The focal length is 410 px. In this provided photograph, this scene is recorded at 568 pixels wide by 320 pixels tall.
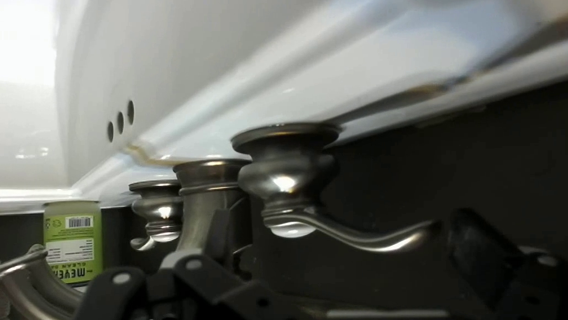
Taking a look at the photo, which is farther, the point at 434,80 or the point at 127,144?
the point at 127,144

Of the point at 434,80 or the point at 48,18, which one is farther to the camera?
the point at 48,18

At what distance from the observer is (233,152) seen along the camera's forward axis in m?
0.271

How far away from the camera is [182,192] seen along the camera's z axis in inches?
11.89

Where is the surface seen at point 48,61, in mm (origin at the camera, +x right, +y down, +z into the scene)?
(-224, -94, 381)

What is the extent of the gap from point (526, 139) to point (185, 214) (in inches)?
8.67

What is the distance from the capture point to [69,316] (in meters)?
0.232

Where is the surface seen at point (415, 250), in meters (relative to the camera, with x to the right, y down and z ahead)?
(0.074, 0.052, 0.232)

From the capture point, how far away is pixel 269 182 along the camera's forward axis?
220 millimetres

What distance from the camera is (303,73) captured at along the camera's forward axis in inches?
5.93

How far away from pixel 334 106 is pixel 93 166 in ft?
0.811

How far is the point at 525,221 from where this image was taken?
0.633 feet

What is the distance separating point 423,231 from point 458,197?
0.148 feet

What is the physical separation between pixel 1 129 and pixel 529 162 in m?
0.441

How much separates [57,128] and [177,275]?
1.266ft

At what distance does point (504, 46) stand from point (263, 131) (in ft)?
0.384

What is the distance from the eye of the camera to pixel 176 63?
197 mm

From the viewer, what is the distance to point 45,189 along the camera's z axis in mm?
430

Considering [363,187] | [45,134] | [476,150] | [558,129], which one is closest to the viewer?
[558,129]

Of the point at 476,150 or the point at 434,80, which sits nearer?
the point at 434,80

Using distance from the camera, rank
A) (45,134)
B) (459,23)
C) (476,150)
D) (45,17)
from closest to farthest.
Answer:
1. (459,23)
2. (476,150)
3. (45,17)
4. (45,134)

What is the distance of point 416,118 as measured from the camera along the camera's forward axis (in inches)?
8.74

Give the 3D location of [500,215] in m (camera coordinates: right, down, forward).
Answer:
(0.105, 0.027, 0.201)
